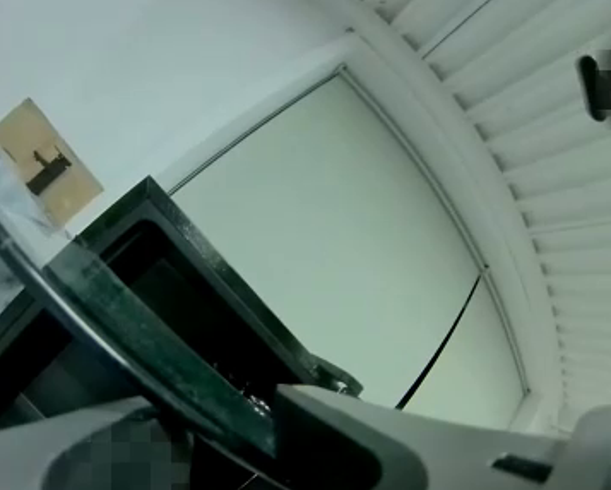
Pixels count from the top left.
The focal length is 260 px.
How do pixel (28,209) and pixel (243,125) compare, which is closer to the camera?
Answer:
Pixel (28,209).
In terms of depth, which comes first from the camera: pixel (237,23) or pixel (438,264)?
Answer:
Pixel (237,23).
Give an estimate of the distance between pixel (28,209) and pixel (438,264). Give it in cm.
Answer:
209.8 cm.
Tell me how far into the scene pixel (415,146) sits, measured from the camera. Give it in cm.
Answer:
172.1 cm.
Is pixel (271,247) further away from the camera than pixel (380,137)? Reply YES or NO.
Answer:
NO.
